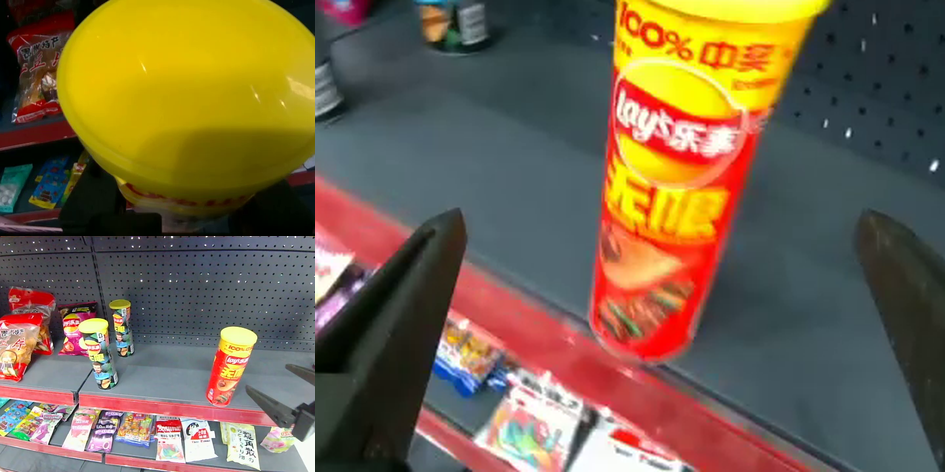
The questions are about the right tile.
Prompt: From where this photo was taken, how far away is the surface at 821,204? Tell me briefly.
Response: About 410 mm.

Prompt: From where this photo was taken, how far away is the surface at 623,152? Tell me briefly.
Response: About 181 mm.

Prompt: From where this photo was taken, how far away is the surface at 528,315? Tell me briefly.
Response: About 314 mm.

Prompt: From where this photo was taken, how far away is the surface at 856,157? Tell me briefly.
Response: About 461 mm.

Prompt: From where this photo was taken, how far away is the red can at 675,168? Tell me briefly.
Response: About 172 mm.

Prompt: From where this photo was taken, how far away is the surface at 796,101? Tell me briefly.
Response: About 476 mm.

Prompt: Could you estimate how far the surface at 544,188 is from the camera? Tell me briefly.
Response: The surface at 544,188 sits about 384 mm away.

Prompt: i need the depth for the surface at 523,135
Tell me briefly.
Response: The camera is 425 mm from the surface at 523,135.

